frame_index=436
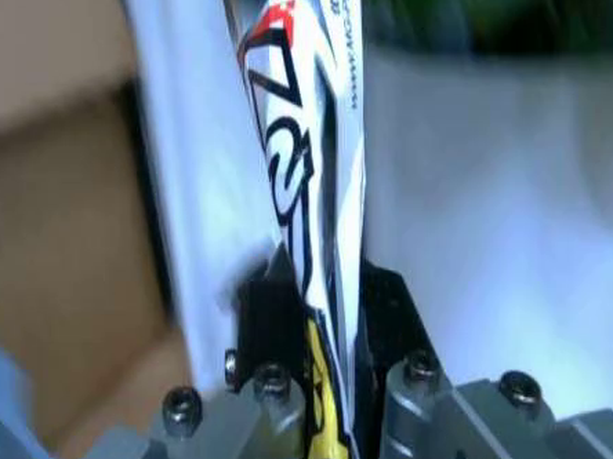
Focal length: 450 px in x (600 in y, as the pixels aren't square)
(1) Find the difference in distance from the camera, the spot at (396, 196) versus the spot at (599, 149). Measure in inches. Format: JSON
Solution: {"answer_in": 4.4}
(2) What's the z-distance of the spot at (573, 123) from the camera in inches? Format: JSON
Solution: {"answer_in": 14.6}
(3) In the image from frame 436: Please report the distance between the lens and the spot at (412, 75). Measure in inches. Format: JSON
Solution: {"answer_in": 17.0}
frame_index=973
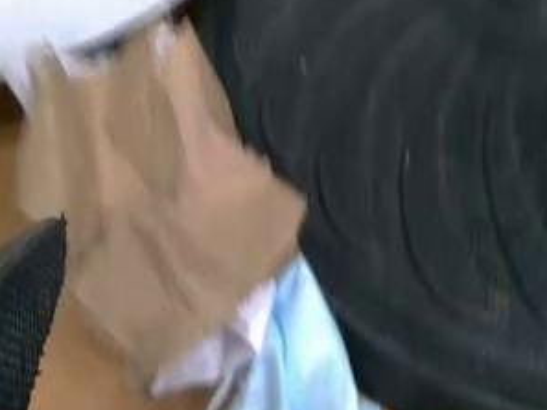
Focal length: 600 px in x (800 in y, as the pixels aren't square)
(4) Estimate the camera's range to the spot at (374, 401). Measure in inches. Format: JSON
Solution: {"answer_in": 10.9}
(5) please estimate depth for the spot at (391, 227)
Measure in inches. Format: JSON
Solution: {"answer_in": 11.0}
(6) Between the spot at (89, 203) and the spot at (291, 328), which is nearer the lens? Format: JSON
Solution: {"answer": "spot at (89, 203)"}
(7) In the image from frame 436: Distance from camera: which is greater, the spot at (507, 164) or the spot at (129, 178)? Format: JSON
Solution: {"answer": "spot at (129, 178)"}
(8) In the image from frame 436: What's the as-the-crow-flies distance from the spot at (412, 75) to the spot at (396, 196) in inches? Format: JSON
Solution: {"answer_in": 3.9}
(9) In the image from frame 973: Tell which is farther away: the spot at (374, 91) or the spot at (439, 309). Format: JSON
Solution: {"answer": "spot at (374, 91)"}
